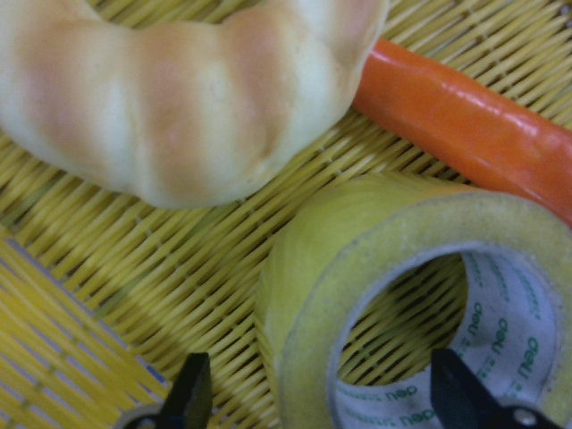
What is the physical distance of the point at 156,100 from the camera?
0.325 ft

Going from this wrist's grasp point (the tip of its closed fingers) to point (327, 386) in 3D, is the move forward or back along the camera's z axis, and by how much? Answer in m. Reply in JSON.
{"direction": "back", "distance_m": 0.040}

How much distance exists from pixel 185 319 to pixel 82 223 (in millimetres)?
52

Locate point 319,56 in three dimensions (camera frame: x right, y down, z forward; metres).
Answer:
(0.008, -0.040, 0.106)

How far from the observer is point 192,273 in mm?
159

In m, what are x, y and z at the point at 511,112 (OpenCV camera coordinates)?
(0.074, -0.034, 0.136)

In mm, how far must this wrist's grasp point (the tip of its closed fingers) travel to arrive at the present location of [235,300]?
40

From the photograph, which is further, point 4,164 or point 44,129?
point 4,164

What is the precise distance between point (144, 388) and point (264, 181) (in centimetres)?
9.9

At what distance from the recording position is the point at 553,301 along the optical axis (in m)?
0.134

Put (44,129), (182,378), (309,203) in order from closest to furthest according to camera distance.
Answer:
(44,129)
(182,378)
(309,203)

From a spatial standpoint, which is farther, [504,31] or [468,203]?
[504,31]

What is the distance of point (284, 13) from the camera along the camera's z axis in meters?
0.104

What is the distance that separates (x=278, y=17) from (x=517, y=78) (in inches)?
4.32

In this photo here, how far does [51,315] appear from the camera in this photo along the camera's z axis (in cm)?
14.5

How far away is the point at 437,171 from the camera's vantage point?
0.168 meters

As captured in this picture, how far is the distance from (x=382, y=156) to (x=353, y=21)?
0.064 metres

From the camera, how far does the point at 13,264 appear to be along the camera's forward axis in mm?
142

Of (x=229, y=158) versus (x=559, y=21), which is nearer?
(x=229, y=158)

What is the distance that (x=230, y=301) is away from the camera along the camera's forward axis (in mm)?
164

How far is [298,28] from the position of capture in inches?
4.08

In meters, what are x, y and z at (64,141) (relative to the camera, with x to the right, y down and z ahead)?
(-0.055, -0.018, 0.103)

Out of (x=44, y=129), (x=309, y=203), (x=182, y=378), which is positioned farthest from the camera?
(x=309, y=203)

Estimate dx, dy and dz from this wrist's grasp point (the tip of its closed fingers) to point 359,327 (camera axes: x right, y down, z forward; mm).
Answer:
(19, -9, 19)

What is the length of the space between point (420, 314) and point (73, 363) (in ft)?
0.453

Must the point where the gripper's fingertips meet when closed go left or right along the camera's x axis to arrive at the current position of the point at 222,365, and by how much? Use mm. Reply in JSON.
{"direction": "left", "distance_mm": 38}

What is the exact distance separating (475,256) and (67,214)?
15.3cm
